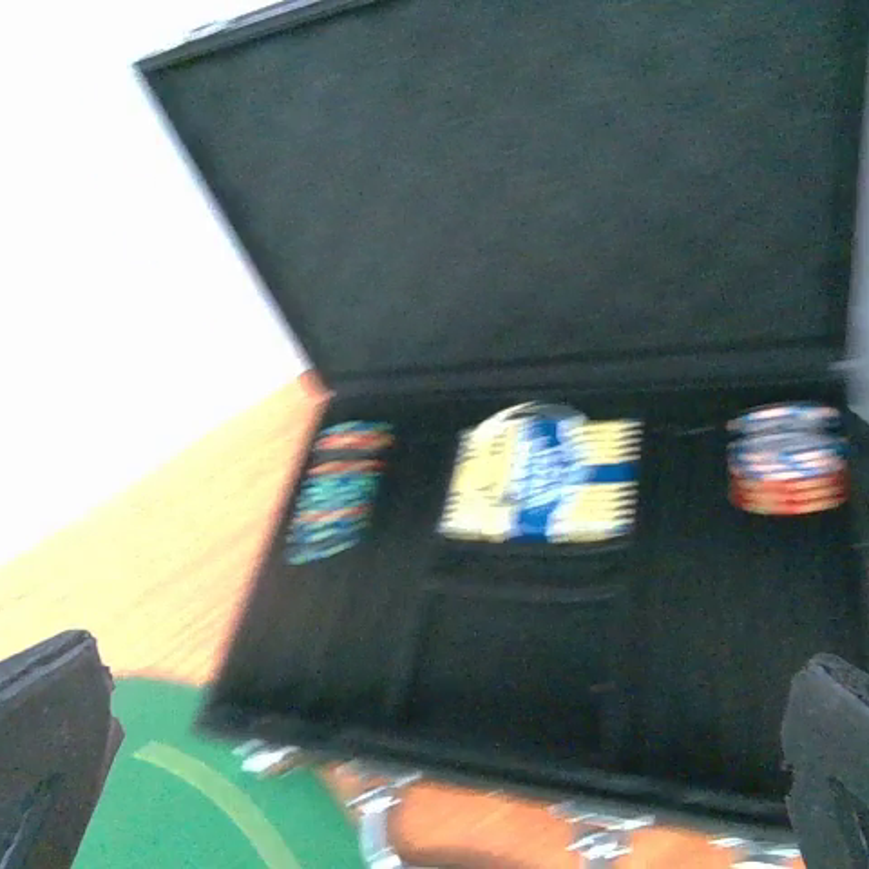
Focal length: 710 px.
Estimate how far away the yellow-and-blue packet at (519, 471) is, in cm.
37.6
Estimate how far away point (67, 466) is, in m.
0.491
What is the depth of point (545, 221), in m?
0.323
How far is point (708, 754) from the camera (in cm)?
25.8
